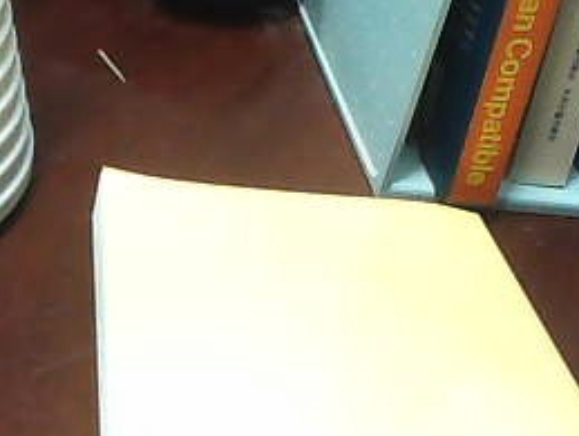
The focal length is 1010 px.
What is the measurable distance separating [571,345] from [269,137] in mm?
143

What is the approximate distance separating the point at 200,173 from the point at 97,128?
0.05m

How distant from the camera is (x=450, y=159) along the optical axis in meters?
0.39

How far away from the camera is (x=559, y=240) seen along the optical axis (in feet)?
1.30

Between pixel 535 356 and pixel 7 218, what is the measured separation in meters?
0.17

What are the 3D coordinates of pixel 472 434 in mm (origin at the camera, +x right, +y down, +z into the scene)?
(48, 58, 282)

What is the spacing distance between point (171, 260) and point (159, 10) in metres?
0.22

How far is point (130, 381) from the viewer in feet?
0.88

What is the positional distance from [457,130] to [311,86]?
9.8cm

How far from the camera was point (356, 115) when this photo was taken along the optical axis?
1.399 feet

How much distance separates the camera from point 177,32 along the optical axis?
484mm

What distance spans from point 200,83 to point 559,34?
15.1 cm

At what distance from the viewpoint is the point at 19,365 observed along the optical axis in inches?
11.12

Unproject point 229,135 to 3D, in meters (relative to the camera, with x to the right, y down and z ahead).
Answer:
(-0.025, -0.034, 0.414)

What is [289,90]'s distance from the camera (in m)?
0.46

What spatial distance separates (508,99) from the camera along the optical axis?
1.216 feet

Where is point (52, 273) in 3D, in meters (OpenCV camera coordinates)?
(-0.075, 0.018, 0.318)

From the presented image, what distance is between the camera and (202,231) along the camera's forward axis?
330 mm
